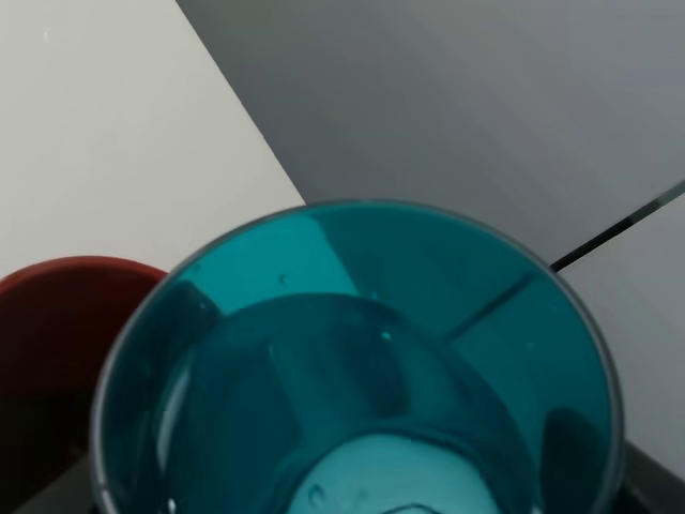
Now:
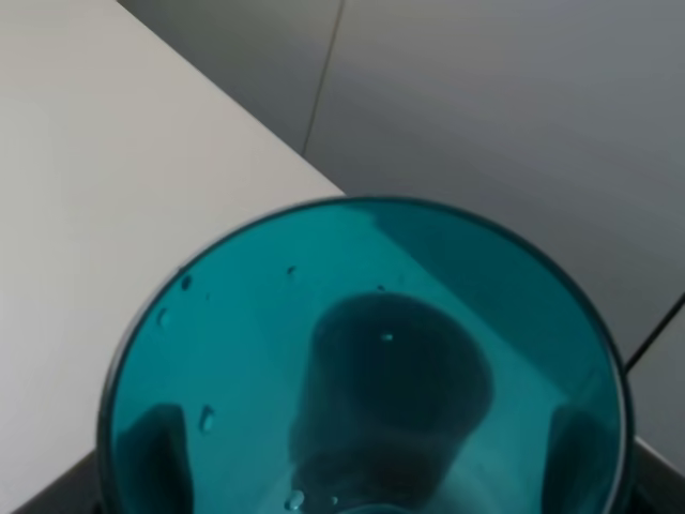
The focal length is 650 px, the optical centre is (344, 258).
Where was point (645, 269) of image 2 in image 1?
[509, 228]
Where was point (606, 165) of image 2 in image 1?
[502, 92]
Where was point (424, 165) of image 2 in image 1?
[299, 18]
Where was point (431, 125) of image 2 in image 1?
out of view
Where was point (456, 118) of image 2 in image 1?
out of view
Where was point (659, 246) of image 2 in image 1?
[531, 208]
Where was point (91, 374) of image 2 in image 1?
out of view
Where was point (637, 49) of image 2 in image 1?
out of view
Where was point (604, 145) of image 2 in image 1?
[506, 65]
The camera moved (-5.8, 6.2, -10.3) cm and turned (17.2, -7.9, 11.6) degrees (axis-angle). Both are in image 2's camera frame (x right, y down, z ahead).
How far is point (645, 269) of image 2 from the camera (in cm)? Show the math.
Match in image 1: (509, 228)
Lens distortion: small
Corrected for the turn = (509, 228) rotated by (-17.2, 7.9, -11.6) degrees = (624, 384)
Disparity in y = 384 - 269 = 115 px
Pixels from centre = 384 - 258 = 126 px
Depth = (focal length × move down - pixels from centre × move ahead) / disparity = (650 × 6.2 - 126 × (-10.3)) / 115 = (4030 - (-1297.8)) / 115 = 5327.8 / 115 = 46.3 cm
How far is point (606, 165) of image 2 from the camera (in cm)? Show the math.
Match in image 1: (502, 92)
Lens distortion: small
Corrected for the turn = (502, 92) rotated by (-17.2, 7.9, -11.6) degrees = (575, 250)
Disparity in y = 250 - 165 = 85 px
Pixels from centre = 250 - 258 = -8 px
Depth = (focal length × move down - pixels from centre × move ahead) / disparity = (650 × 6.2 - (-8) × (-10.3)) / 85 = (4030 - 82.4) / 85 = 3947.6 / 85 = 46.4 cm
